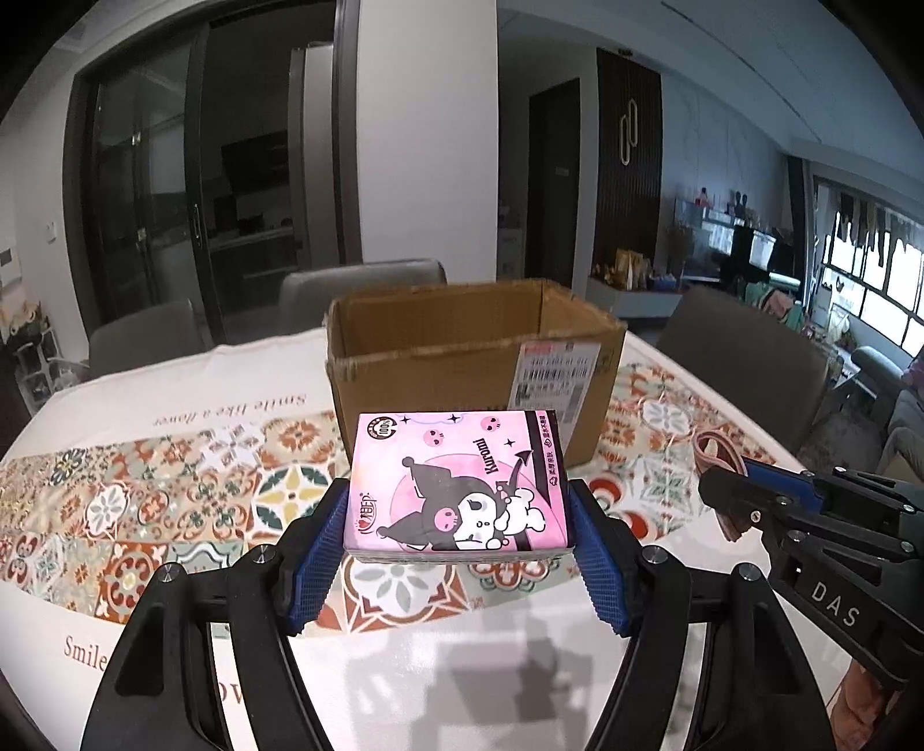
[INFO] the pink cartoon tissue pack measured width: 2.7 inches
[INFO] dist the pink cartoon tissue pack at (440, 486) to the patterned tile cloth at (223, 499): 12.5 inches
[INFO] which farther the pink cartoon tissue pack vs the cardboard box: the cardboard box
